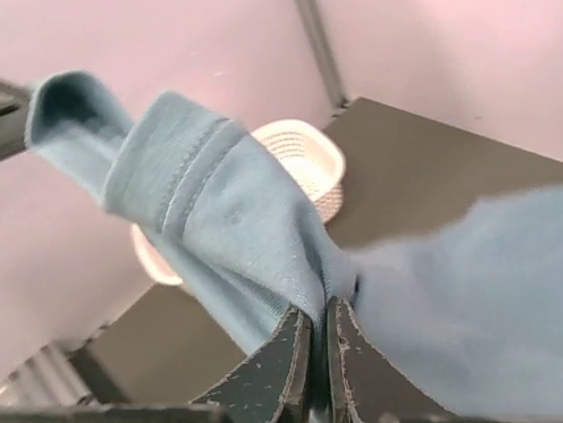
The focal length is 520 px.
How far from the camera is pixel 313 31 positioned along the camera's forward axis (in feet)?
3.337

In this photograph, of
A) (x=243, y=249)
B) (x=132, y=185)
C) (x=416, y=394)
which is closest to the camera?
(x=416, y=394)

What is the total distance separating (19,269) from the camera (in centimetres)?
85.4

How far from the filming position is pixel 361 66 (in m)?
1.031

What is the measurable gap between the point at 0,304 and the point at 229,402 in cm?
90.1

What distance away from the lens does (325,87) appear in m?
1.111

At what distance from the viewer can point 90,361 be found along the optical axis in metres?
0.866

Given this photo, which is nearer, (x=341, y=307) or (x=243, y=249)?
(x=341, y=307)

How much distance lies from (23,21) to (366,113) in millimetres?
608

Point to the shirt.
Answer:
[534,298]

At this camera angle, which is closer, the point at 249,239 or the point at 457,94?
the point at 249,239

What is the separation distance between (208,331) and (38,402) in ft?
0.959

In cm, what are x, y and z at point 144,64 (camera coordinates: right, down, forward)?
(-21.4, -23.3, 85.8)

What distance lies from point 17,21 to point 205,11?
283mm

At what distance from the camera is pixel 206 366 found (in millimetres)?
774

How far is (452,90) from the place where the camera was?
87.8cm

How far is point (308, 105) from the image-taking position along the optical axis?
1.100m

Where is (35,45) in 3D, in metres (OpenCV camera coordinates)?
(-0.336, -0.227, 0.755)
